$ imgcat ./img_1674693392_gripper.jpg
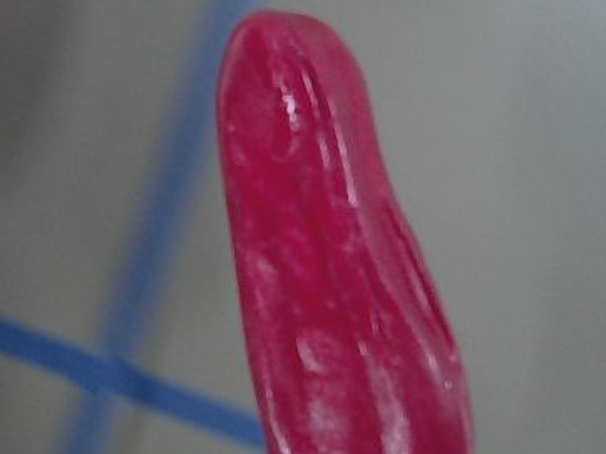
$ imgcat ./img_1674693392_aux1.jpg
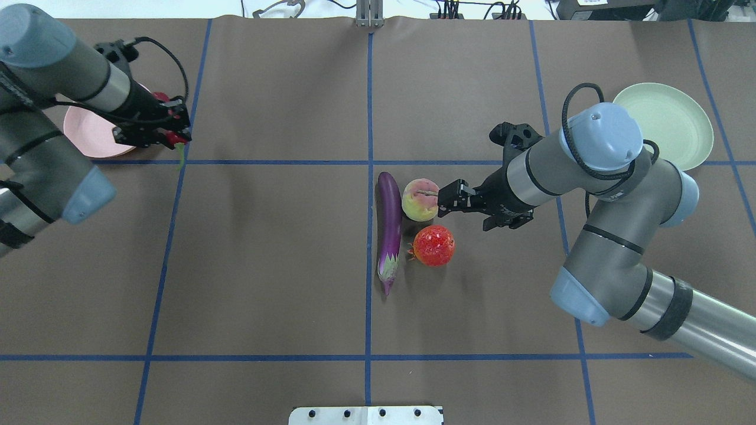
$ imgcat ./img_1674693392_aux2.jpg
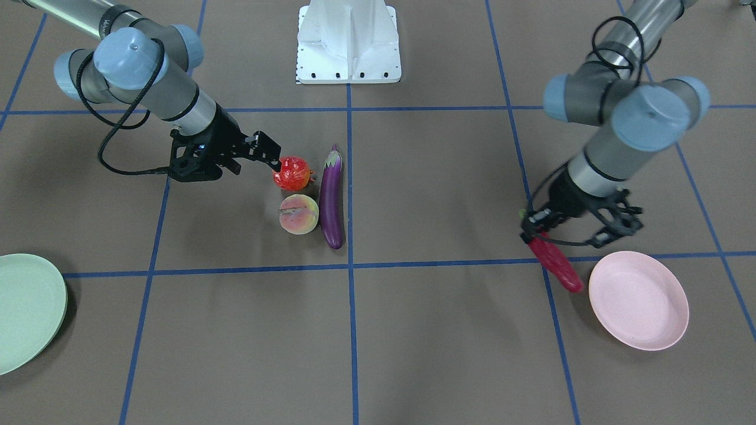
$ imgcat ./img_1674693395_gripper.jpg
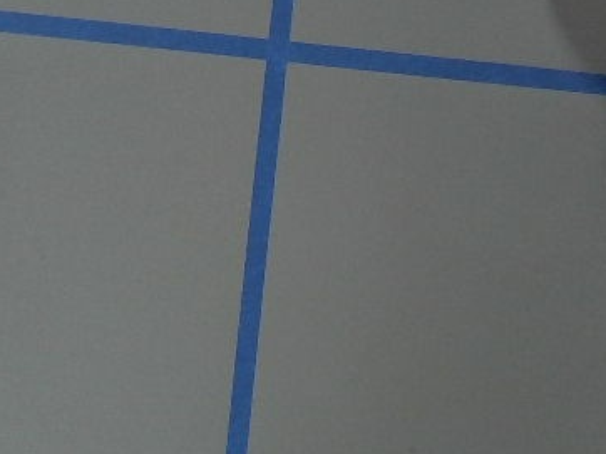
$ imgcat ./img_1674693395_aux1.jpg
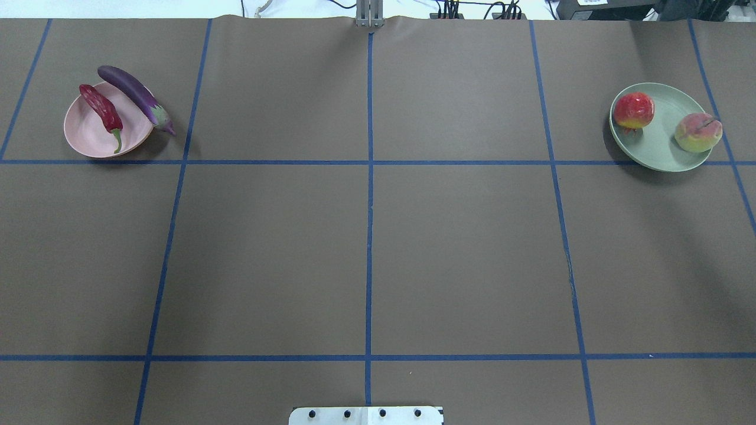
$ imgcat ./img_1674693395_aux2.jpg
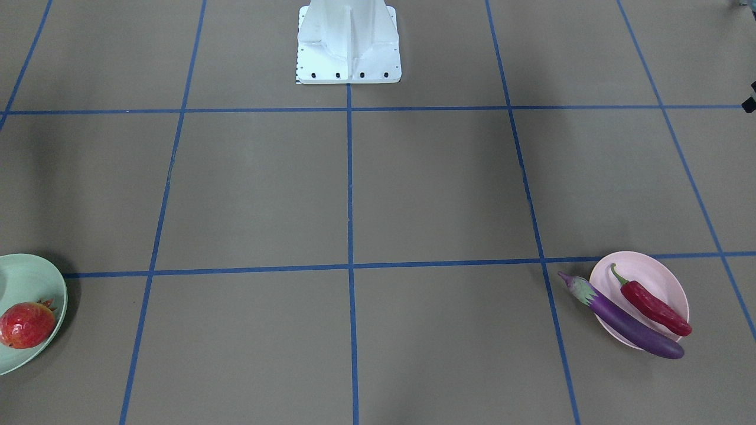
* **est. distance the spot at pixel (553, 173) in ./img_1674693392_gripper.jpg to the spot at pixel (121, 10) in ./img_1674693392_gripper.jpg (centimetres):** 15.2
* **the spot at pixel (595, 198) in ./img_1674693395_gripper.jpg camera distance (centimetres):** 39.1
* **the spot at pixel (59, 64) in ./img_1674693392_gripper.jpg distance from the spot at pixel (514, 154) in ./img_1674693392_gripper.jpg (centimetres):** 15.0
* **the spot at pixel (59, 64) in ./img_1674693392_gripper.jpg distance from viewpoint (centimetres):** 23.6
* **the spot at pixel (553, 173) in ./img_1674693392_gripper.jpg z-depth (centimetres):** 26.7
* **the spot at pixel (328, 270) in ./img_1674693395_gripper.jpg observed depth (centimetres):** 38.7
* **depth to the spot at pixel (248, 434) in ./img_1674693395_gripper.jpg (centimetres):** 38.5
